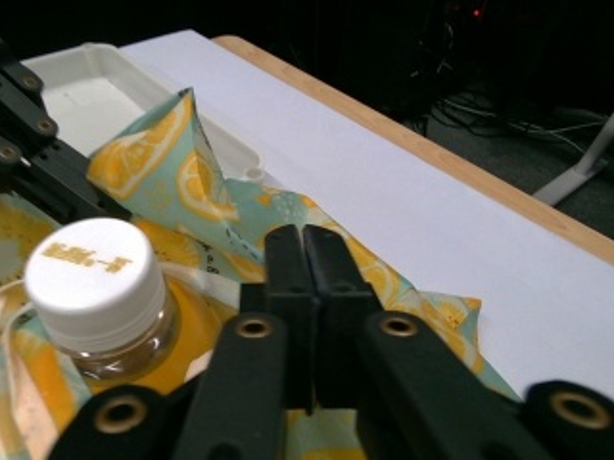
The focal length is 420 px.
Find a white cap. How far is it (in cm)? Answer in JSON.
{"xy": [94, 273], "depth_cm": 9.6}
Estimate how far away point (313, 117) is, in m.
0.46
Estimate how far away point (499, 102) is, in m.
1.66
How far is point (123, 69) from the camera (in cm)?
48.2
